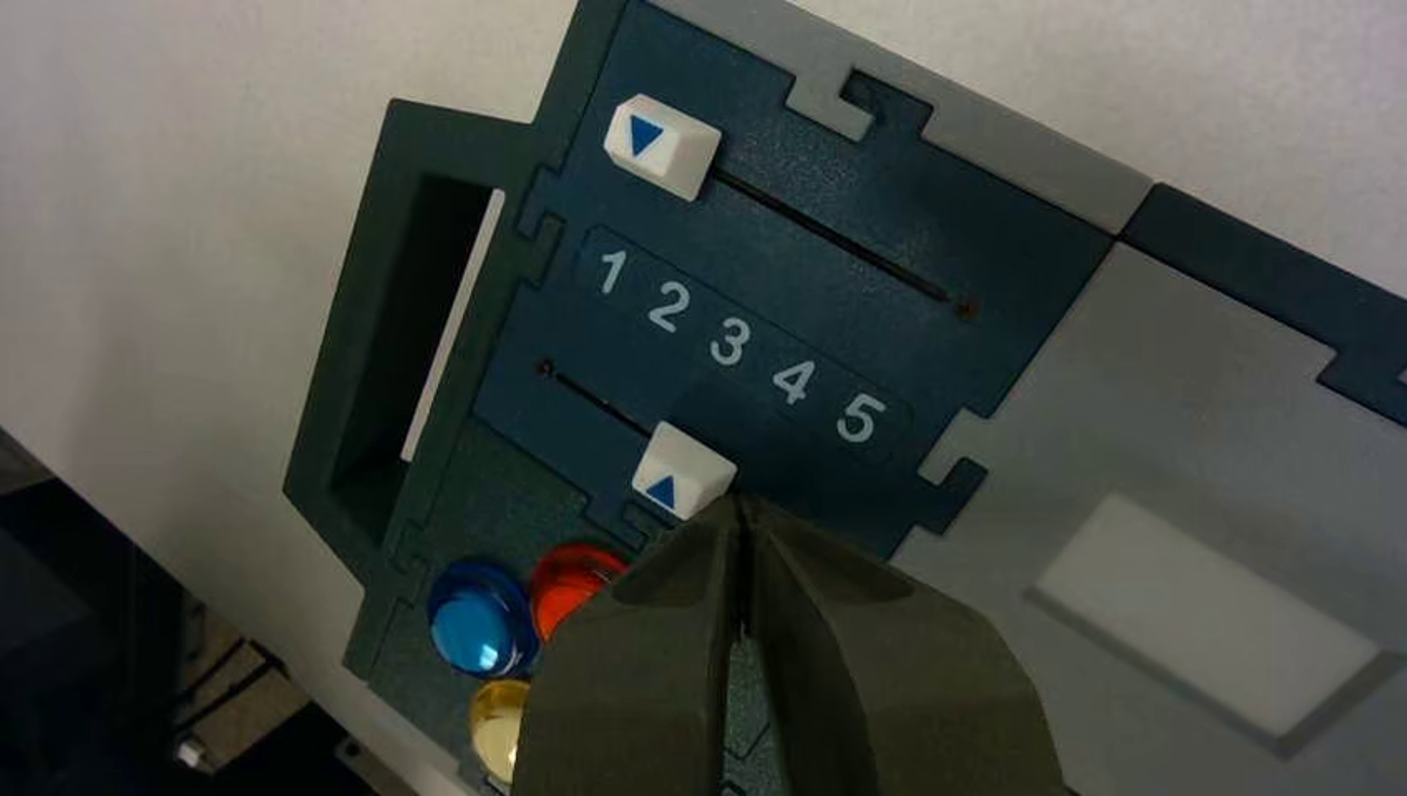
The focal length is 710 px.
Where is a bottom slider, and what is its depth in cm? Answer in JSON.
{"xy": [681, 470], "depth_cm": 14.6}
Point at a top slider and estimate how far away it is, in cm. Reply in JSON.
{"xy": [661, 148], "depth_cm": 12.4}
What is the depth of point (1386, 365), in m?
0.11
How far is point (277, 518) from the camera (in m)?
0.34
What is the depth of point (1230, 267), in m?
0.11
